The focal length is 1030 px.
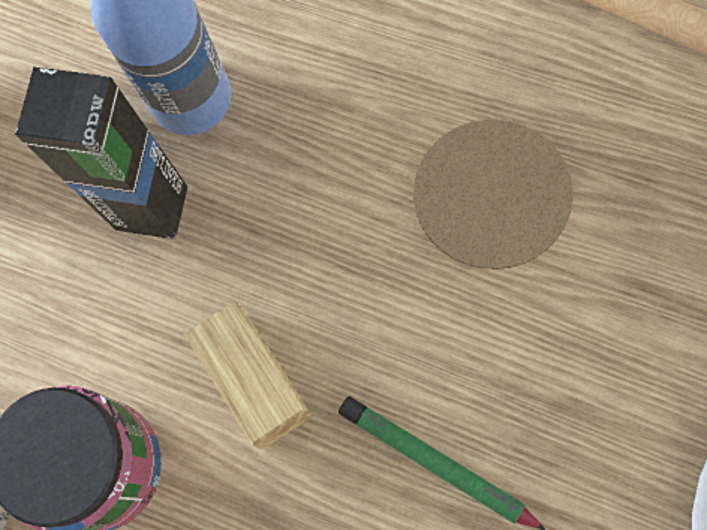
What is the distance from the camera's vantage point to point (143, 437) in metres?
0.626

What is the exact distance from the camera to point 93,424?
578mm

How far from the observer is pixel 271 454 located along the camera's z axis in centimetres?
66.3

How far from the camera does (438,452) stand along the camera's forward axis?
646 mm

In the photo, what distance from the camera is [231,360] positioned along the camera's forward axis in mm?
638

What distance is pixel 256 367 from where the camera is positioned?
636mm

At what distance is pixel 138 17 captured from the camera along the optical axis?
0.568m
